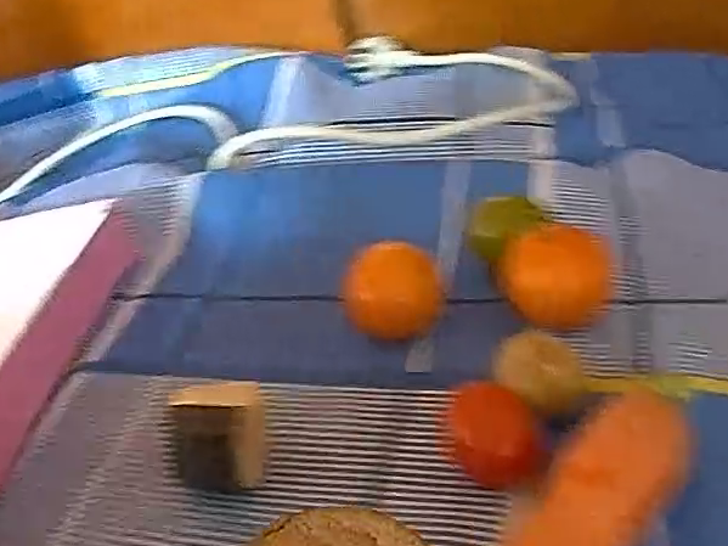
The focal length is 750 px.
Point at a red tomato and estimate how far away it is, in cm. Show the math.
Location: (492, 433)
Edge pixels: (461, 469), (524, 401)
Size in pixels = √((524 − 461)² + (469 − 401)²) = 93 px
Actual size ≈ 2.5 cm
Distance = focal length × actual size / size in pixels = 750 × 2.5 / 93 = 20.2 cm
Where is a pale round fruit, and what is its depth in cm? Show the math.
Location: (541, 370)
Edge pixels: (503, 343), (584, 399)
Size in pixels = √((584 − 503)² + (399 − 343)²) = 98 px
Actual size ≈ 3.0 cm
Distance = focal length × actual size / size in pixels = 750 × 3.0 / 98 = 23.0 cm
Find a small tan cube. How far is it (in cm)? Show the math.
Location: (219, 433)
Edge pixels: (213, 383), (223, 494)
Size in pixels = √((223 − 213)² + (494 − 383)²) = 111 px
Actual size ≈ 3.3 cm
Distance = focal length × actual size / size in pixels = 750 × 3.3 / 111 = 22.3 cm
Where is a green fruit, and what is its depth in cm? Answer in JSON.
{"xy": [504, 224], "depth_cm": 27.3}
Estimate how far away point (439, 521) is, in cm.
20.2
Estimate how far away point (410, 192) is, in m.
0.339
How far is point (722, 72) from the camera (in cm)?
38.9
